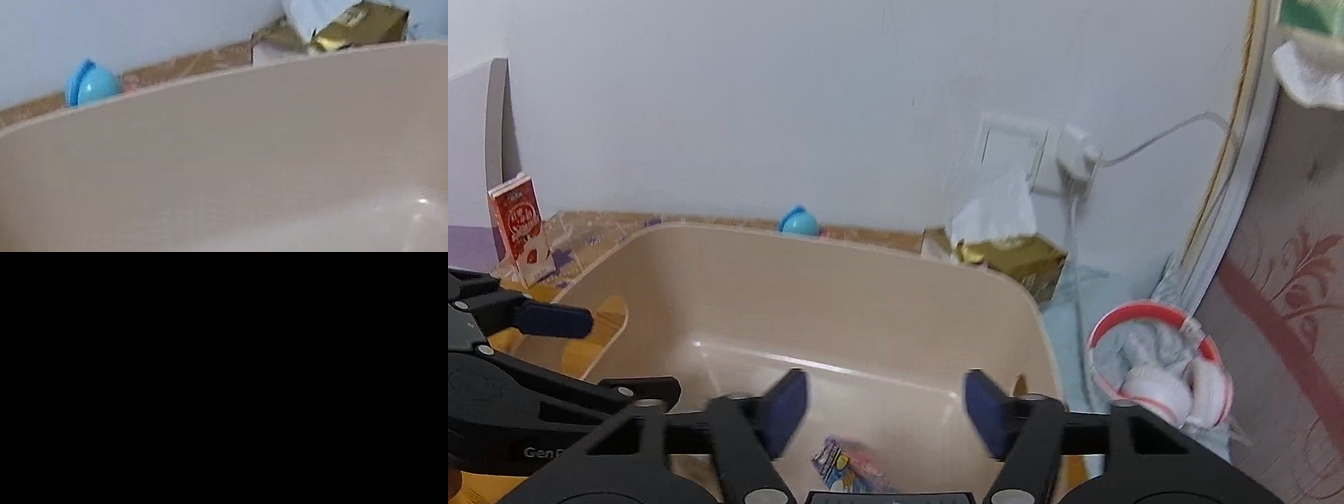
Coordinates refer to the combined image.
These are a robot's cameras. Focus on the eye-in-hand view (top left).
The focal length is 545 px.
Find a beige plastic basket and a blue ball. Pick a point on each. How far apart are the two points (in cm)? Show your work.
Beige plastic basket: pixel (140, 120), depth: about 27.1 cm
Blue ball: pixel (90, 81), depth: about 40.5 cm
Offset in the image plane: about 6.5 cm
Depth offset = 40.5 - 27.1 = 13.4 cm
Total distance = sqrt(offset in the image plane^2 + depth offset^2) = sqrt(6.5^2 + 13.4^2) = 14.9 cm
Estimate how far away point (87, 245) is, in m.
0.305
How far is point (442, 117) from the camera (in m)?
0.311
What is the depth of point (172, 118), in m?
0.276
